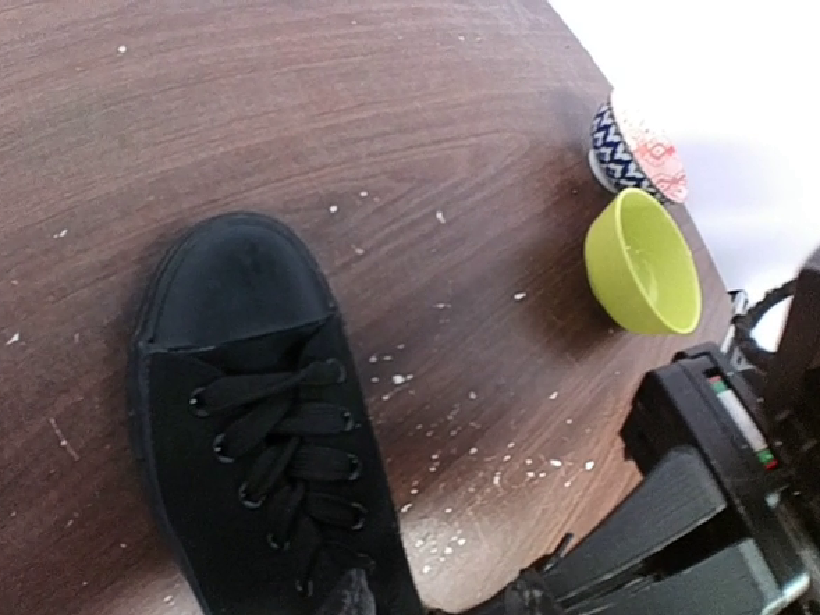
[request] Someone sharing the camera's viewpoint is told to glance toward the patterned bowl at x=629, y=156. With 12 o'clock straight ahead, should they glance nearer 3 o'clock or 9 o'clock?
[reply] 3 o'clock
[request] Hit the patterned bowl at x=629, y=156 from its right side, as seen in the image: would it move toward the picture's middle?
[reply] yes
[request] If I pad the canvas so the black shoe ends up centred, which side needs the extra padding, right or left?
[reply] left
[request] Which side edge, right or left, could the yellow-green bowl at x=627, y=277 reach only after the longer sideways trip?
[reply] left
